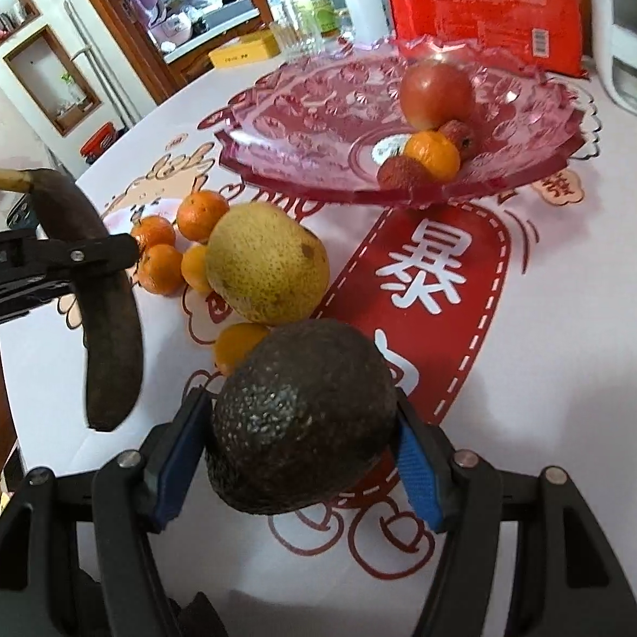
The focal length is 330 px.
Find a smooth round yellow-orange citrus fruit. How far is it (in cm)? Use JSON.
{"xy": [236, 340], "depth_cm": 17.2}
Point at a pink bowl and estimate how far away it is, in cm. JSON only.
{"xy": [314, 125], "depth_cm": 27.7}
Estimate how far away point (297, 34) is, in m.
0.442
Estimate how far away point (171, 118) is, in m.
0.507
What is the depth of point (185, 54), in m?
1.145
